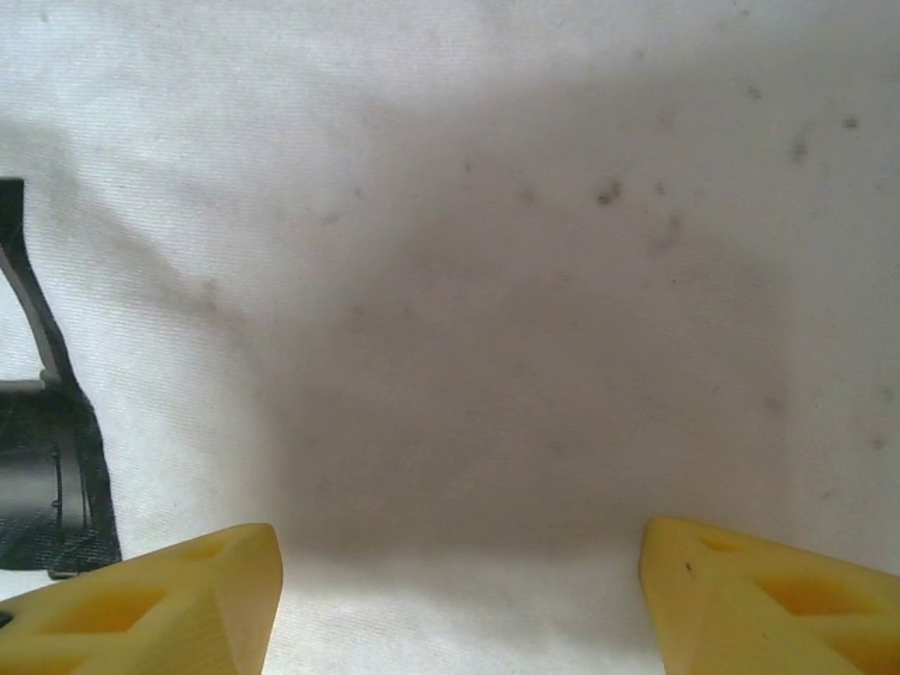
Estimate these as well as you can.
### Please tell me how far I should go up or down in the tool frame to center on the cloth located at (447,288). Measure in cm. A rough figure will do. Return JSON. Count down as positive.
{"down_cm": -4}

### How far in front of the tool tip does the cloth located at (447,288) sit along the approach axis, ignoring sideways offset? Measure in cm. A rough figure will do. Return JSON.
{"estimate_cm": 2}

